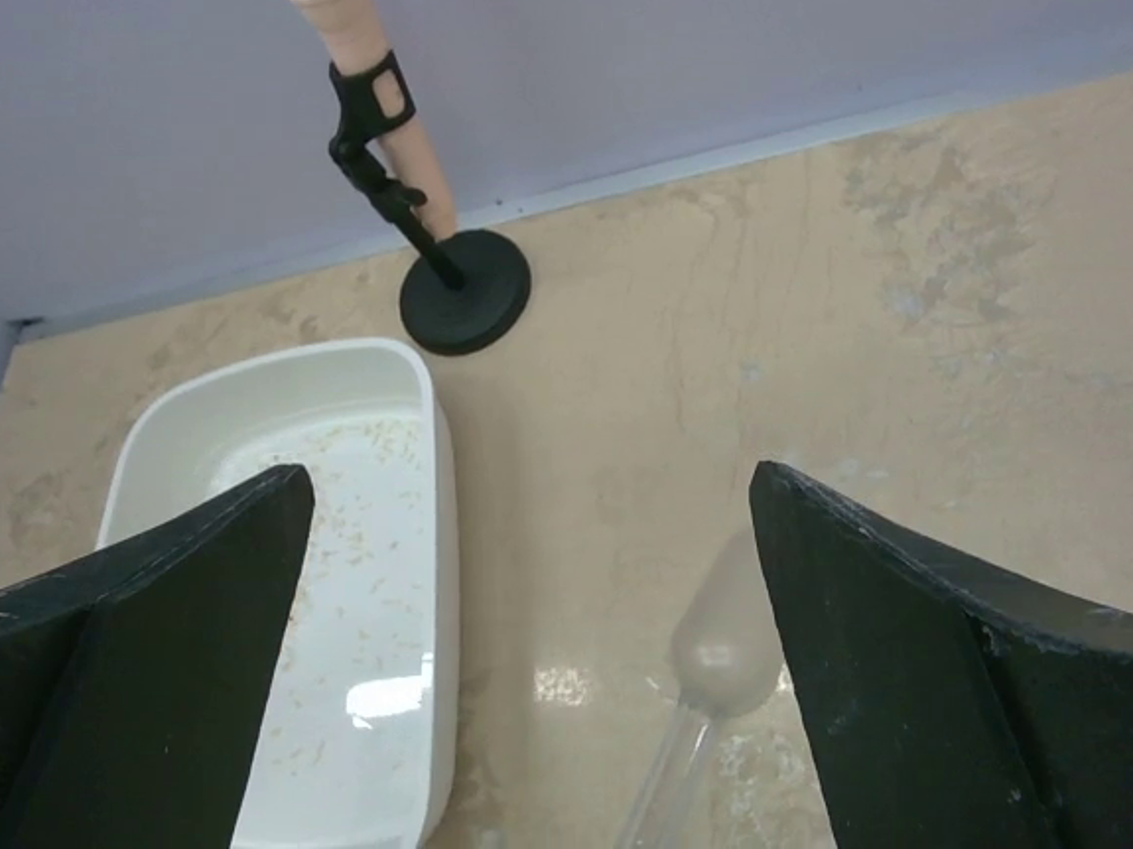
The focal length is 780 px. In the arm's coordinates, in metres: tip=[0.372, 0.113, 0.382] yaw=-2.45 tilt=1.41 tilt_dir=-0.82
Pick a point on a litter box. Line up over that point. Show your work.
Litter box: pixel (353, 755)
Going straight down, the gripper lands at: (763, 714)
Error right in the picture ≈ -0.266 m
Error up in the picture ≈ -0.014 m
Picture right, in the arm's axes = (cos(yaw), sin(yaw)) = (cos(-2.45), sin(-2.45)) = (-0.770, -0.638)
Picture up, in the arm's axes = (-sin(yaw), cos(yaw)) = (0.638, -0.770)
Move = error right × picture right + error up × picture up = -0.266 × (-0.770, -0.638) + (-0.014) × (0.638, -0.770) = (0.196, 0.180) m
Goal = tip + move = (0.372, 0.113) + (0.196, 0.180) = (0.568, 0.293) m
Length of the move = √(0.196² + 0.180²) = 0.266 m
Lined up already (within 0.02 m)? 0.266 ≥ 0.02, so no
